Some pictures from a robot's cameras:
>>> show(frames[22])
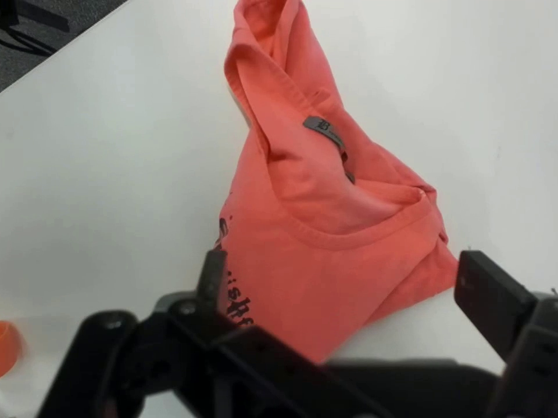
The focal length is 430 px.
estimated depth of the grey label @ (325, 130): 33.4 centimeters.
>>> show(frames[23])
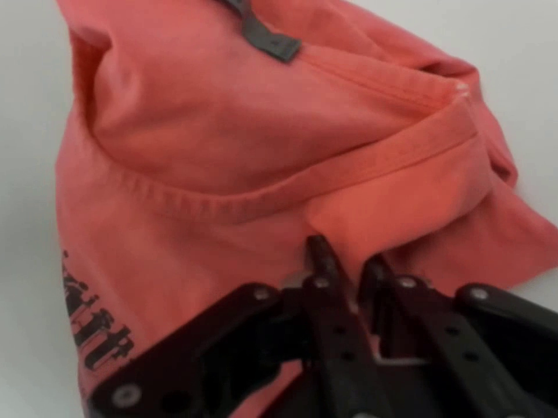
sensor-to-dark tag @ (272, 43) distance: 15.6 centimeters.
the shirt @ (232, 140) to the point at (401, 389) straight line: 9.2 centimeters.
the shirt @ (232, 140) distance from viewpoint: 14.5 centimeters.
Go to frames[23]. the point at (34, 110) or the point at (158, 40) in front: The point at (158, 40).
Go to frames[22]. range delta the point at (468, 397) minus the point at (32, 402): -38.3 centimeters.
